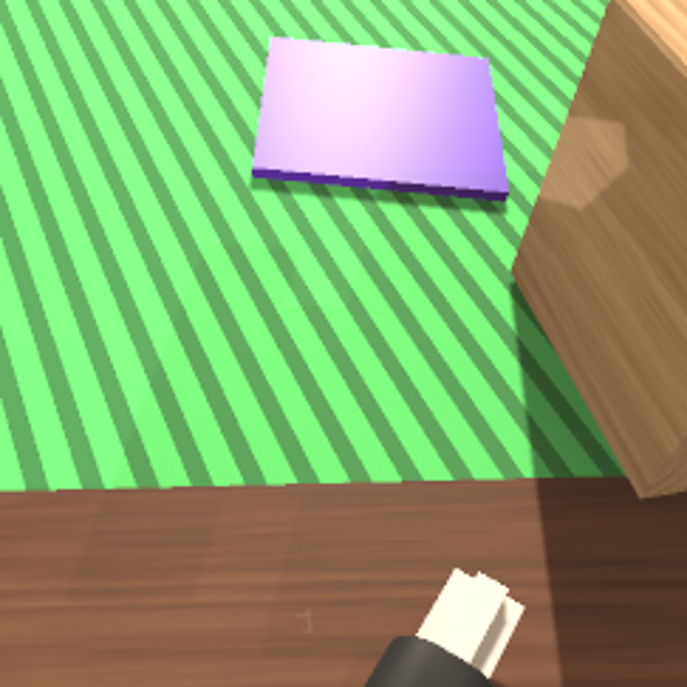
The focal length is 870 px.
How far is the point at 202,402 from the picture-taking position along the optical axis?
162 millimetres

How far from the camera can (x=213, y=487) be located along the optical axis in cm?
14.9

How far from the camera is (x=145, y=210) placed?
200 mm

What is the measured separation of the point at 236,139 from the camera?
0.731 feet

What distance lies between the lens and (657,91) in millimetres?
146

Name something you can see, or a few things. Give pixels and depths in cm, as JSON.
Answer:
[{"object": "tile", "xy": [380, 120], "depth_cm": 23.1}]

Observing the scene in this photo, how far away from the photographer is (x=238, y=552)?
0.140m

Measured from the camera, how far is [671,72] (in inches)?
5.61

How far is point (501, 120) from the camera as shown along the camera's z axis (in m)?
0.243
